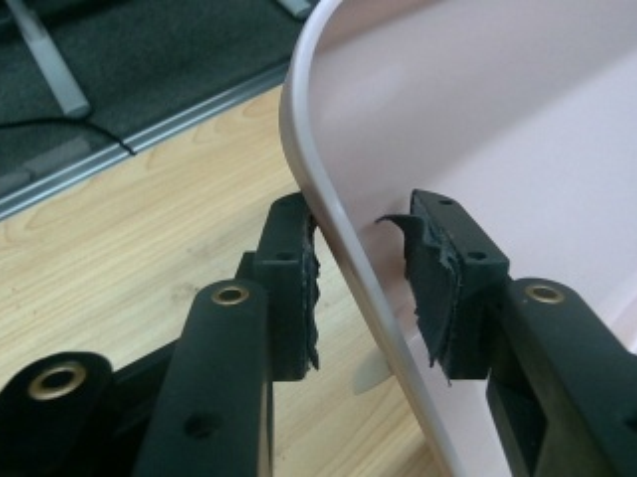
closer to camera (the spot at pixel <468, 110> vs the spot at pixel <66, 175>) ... the spot at pixel <468, 110>
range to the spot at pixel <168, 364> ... 7.2 centimetres
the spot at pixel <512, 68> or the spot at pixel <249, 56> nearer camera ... the spot at pixel <512, 68>
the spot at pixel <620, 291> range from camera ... 17.7 centimetres
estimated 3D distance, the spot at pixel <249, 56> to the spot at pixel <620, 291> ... 136.9 centimetres
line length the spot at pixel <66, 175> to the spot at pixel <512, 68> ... 120.5 centimetres
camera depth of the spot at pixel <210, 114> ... 123.8 centimetres
